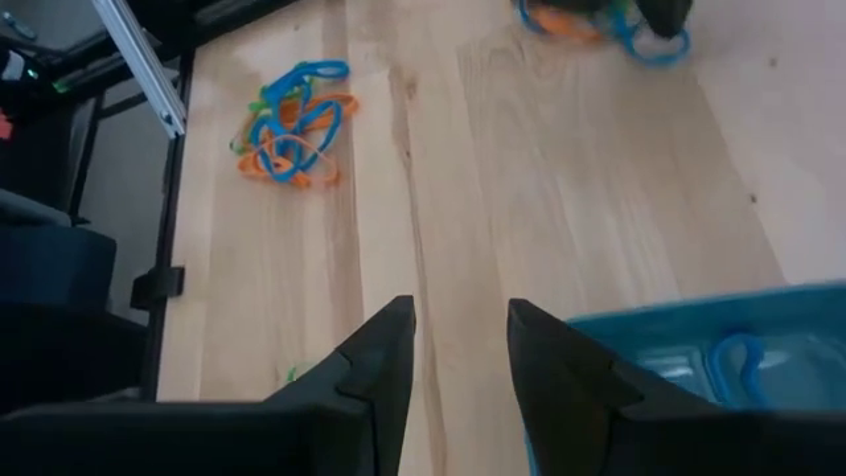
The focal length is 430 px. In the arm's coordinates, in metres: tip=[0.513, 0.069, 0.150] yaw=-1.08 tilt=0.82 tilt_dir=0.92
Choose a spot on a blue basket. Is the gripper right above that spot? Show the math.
Blue basket: at (715, 351)
Where the gripper would land: (551, 363)
Error right in the picture: about 0.078 m
Error up in the picture: about 0.002 m
Picture right, in the arm's axes = (cos(yaw), sin(yaw)) = (cos(-1.08), sin(-1.08)) = (0.471, -0.882)
Picture up, in the arm's axes = (-sin(yaw), cos(yaw)) = (0.882, 0.471)
Move = error right * picture right + error up * picture up = 0.078 * (0.471, -0.882) + 0.002 * (0.882, 0.471) = (0.039, -0.068) m
Goal = tip + move = (0.513, 0.069) + (0.039, -0.068) = (0.552, 0.001) m
Length of the move = sqrt(0.039^2 + (-0.068)^2) = 0.078 m
Lined up (within 0.02 m)? 0.078 >= 0.02, so no
